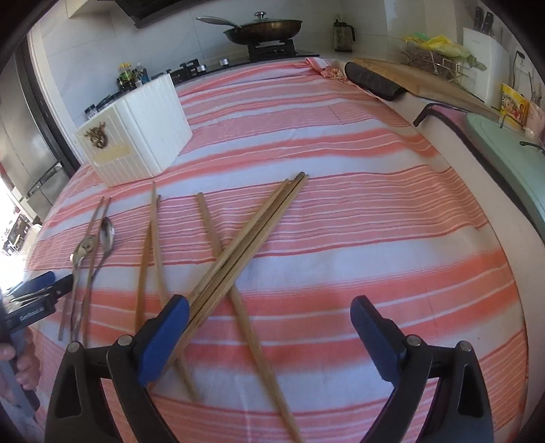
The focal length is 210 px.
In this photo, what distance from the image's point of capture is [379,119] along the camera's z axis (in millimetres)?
236

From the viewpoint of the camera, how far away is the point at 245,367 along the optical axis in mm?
108

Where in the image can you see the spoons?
(85, 248)

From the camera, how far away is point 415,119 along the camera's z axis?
0.188 m

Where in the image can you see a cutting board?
[408, 79]

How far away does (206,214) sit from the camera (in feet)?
0.613

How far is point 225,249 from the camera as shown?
15.9cm

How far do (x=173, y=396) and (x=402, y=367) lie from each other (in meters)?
0.134

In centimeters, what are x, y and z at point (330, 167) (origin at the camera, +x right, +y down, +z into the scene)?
(6.2, -6.8, 19.7)

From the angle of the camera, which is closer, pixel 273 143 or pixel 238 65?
pixel 273 143

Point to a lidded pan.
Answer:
(268, 29)

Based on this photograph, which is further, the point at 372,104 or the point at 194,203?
the point at 372,104

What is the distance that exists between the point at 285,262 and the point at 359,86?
44.1 centimetres

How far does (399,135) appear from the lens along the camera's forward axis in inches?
8.21

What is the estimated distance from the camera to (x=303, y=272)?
14.0 cm

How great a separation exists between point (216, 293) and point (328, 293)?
7.5 cm

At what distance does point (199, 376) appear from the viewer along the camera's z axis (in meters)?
0.106

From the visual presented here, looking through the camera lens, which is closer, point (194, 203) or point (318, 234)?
point (318, 234)

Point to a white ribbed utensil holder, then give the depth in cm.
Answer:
(136,143), 20.8 cm

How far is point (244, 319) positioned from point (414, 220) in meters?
0.153

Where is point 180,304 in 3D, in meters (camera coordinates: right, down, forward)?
(-0.045, 0.035, 0.097)
